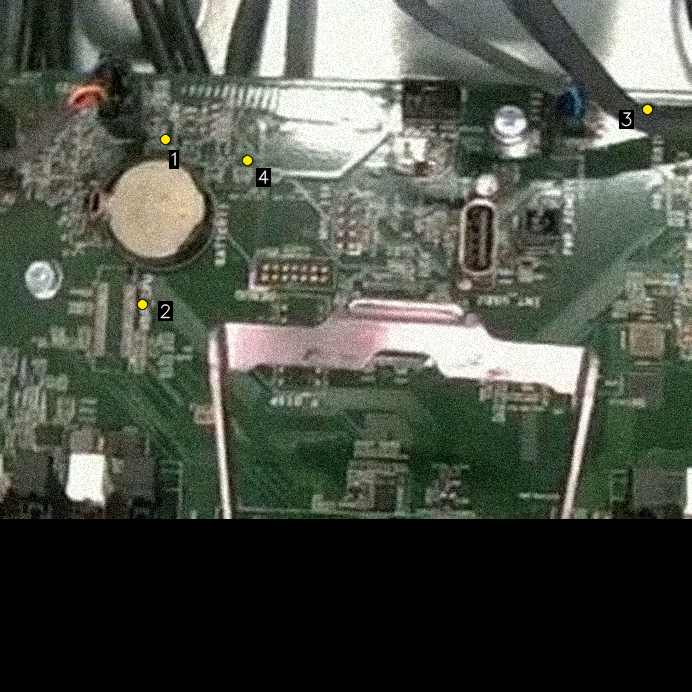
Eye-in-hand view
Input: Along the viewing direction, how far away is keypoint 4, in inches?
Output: 8.5
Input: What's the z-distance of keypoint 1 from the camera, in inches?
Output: 8.6
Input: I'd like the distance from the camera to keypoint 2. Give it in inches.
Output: 8.3
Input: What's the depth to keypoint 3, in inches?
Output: 7.7
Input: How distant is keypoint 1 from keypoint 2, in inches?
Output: 1.4
